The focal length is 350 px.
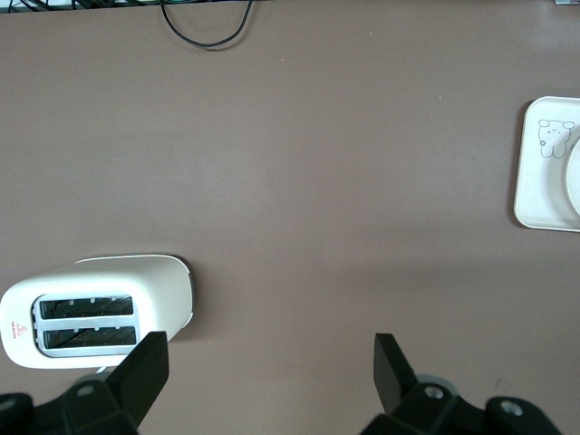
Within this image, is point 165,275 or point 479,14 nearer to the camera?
point 165,275

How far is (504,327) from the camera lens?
61.8 cm

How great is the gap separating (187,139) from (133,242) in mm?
207

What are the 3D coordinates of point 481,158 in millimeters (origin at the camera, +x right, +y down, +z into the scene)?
(326, -109, 603)

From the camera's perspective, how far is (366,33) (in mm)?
596

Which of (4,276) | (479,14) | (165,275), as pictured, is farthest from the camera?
(4,276)

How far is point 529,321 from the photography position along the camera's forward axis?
0.617 metres

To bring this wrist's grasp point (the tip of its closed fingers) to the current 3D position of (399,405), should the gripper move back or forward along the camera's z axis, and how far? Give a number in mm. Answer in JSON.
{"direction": "back", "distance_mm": 63}

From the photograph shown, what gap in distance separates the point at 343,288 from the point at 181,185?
1.112ft

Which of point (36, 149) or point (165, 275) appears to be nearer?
point (165, 275)

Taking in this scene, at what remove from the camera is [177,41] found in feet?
1.980

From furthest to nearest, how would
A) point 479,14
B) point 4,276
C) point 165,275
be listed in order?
1. point 4,276
2. point 479,14
3. point 165,275

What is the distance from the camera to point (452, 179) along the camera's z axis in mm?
607

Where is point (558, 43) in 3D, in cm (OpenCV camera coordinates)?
(44.9, -30.0, 59.0)

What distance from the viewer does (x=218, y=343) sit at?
0.632m

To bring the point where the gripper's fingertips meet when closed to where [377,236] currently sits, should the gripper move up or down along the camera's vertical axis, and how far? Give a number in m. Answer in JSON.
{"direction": "up", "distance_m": 0.037}

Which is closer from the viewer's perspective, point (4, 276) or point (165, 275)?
point (165, 275)

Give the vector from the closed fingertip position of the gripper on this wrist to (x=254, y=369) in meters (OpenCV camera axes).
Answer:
(-0.060, 0.205, 0.469)

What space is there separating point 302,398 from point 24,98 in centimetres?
72.9

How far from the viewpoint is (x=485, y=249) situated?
24.09 inches

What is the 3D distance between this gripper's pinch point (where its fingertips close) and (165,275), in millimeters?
413

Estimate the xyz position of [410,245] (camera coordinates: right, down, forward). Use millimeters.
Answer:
(205, 42, 615)

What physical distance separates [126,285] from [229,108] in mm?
334

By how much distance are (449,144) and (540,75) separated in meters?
0.192

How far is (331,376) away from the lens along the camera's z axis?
63.0 cm

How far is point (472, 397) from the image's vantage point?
626mm

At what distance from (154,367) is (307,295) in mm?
498
